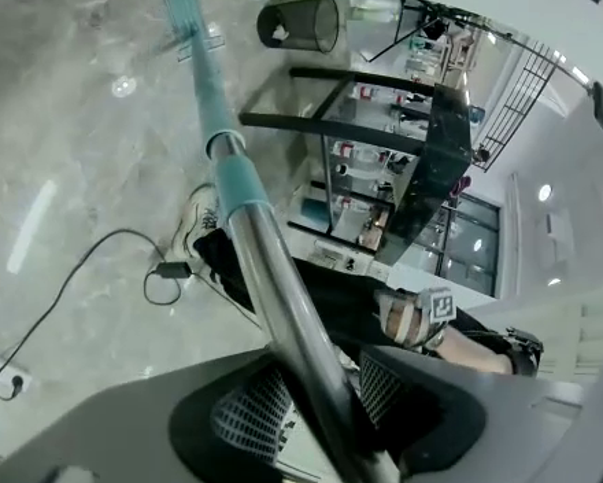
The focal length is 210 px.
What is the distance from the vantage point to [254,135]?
0.921m

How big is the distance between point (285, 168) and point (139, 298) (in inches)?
41.61

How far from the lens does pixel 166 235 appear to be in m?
0.691

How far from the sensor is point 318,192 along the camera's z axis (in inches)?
71.15

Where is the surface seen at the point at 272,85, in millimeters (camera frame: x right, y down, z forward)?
(-156, -746, 870)

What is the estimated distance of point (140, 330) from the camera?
667mm

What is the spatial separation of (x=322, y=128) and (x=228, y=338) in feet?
4.519

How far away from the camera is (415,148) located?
557mm

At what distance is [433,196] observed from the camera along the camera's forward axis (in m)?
0.656

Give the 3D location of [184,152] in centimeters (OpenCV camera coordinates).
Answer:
(-40.4, -30.2, 64.4)

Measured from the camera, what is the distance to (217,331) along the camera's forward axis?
46.42 inches

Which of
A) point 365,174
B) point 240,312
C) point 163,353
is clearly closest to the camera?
point 163,353

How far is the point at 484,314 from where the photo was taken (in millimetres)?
2356

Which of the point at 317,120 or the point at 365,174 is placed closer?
the point at 317,120

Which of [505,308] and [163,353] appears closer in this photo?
[163,353]

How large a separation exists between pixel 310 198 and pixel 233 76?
1.240m

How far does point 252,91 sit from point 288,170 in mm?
593

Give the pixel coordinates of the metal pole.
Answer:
(291,310)
